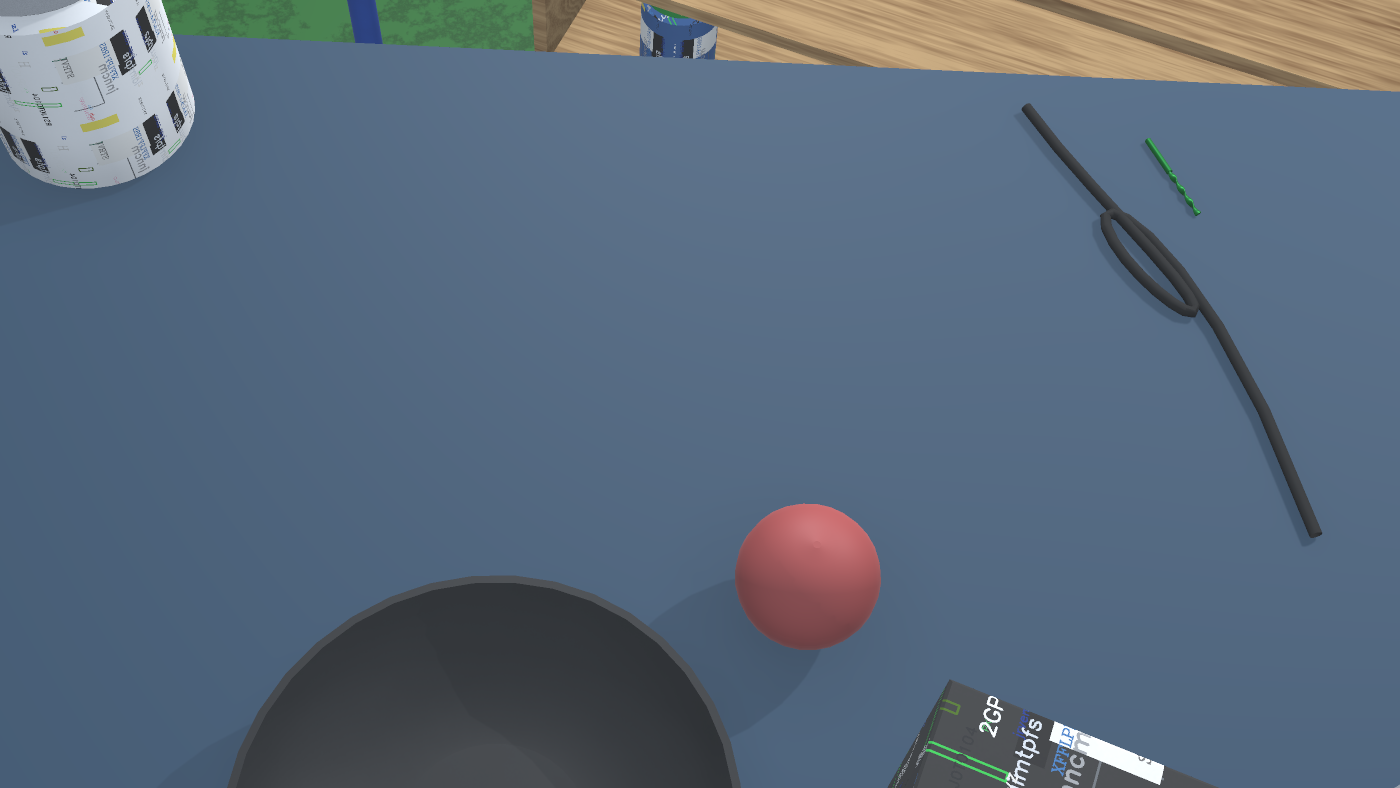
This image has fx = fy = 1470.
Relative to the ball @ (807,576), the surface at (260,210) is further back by 140 millimeters.
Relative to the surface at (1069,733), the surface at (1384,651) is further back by 243 millimeters.
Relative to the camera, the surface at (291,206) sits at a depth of 687 millimeters.
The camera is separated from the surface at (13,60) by 608 millimeters.
